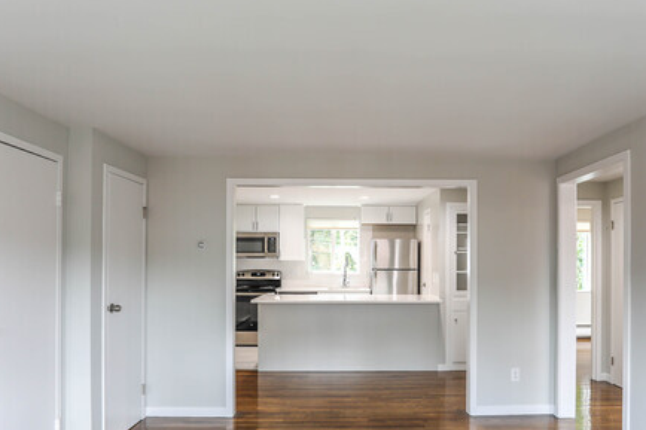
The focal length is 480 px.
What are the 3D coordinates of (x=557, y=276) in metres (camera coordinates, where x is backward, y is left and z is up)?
(-3.95, -2.05, -0.53)

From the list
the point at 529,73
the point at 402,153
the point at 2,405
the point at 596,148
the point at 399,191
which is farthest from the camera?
the point at 399,191

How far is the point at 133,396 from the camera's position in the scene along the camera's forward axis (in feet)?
12.9

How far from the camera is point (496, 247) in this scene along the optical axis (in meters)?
4.08

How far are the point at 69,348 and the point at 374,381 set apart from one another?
9.85 ft

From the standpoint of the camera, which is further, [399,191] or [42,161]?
[399,191]

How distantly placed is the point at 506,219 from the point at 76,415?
363 cm

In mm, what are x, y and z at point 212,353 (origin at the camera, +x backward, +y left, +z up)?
(-4147, 944, -1203)

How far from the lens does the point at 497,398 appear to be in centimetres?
395

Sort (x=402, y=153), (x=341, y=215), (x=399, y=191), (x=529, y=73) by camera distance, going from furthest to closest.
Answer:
(x=341, y=215), (x=399, y=191), (x=402, y=153), (x=529, y=73)

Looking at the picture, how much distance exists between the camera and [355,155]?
4.16 meters

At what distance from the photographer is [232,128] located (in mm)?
3429

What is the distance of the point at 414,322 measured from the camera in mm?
5519

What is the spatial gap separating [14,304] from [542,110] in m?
3.27

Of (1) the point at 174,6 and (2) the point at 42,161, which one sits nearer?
(1) the point at 174,6

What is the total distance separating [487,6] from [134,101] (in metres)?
2.06

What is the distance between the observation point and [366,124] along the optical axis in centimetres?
323

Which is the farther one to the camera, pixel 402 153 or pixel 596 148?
pixel 402 153

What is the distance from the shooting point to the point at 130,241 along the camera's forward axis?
13.0 ft

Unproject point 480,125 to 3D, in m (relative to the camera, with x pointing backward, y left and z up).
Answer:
(-3.16, -1.06, 0.59)

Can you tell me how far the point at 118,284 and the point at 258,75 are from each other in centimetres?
215

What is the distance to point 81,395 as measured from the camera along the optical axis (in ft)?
10.8

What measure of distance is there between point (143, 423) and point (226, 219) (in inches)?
72.2
